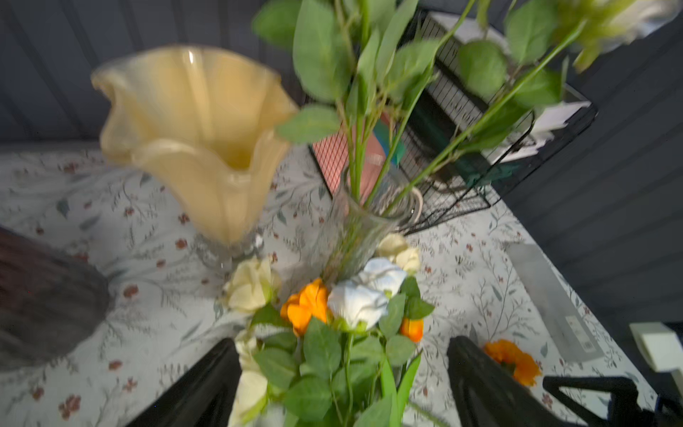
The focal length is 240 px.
What's the distance from my viewpoint to the spot at pixel (207, 100) (metres)? Round it. Answer in JSON.
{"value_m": 0.23}
Which of the spot at pixel (133, 128) or the cream-yellow wavy-rimmed vase near (192, 122) is the shorter distance from the camera? Answer in JSON.
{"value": "spot at pixel (133, 128)"}
Depth reading at the spot at pixel (215, 399) (metres)? Round it. Answer in JSON.
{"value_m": 0.08}
distance from camera to the spot at pixel (337, 303) (metres)? Round it. Answer in JSON.
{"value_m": 0.28}
I'm trying to tell which is farther from the camera, the spot at pixel (301, 367) or the spot at pixel (139, 19). Answer in JSON.
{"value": "spot at pixel (139, 19)"}
From the camera, how far is the spot at pixel (246, 266) (metres)? Round it. Answer in JSON.
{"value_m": 0.30}
